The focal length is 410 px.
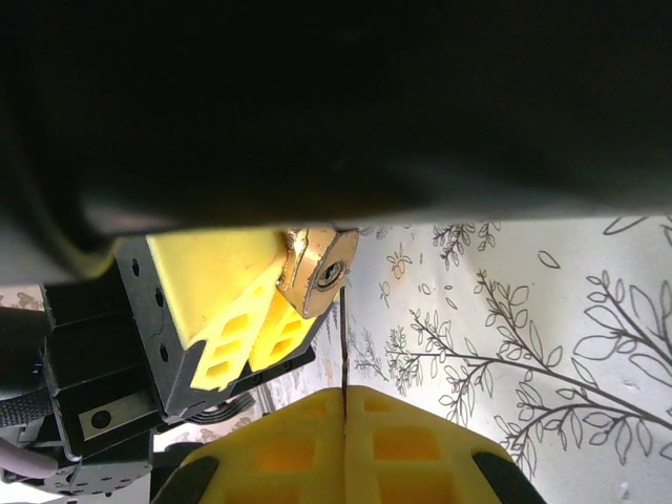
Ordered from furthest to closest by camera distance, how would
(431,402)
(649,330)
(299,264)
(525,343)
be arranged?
(431,402) > (299,264) > (525,343) > (649,330)

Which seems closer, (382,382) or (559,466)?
(559,466)

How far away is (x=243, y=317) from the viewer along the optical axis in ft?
0.378

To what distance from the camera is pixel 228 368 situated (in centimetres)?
13.2

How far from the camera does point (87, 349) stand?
5.52 inches

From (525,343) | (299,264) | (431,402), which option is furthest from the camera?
(431,402)

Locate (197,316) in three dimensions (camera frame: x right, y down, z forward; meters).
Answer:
(-0.037, 0.017, 0.106)

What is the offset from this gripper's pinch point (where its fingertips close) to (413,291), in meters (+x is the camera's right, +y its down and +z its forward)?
(0.023, -0.023, 0.042)

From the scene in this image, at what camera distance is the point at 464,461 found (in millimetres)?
61

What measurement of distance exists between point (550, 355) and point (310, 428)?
0.049 meters

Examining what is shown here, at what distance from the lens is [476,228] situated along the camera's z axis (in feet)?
0.331

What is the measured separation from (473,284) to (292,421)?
2.23 inches

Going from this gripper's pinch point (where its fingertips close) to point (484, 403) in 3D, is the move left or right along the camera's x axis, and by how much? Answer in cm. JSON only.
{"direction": "right", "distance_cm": 3.5}

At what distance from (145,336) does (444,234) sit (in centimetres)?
9.7

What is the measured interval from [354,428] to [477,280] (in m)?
0.051

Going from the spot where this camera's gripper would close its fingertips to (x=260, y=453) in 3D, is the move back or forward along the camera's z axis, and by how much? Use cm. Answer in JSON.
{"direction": "back", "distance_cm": 2.4}

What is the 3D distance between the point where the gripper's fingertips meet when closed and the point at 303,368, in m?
0.231

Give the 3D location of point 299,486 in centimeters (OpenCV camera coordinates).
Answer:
(-0.6, 3.3, 5.7)

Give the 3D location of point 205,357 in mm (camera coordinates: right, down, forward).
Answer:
(-38, 30, 116)

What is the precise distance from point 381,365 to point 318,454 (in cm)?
10.4

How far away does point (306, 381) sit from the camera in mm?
310

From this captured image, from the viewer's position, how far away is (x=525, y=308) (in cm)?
8.6

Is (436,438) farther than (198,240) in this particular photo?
No

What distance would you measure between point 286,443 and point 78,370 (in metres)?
0.103

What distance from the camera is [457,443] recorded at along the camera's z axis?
0.066m

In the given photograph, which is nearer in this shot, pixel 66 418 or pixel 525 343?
pixel 525 343

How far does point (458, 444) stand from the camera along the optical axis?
0.065m
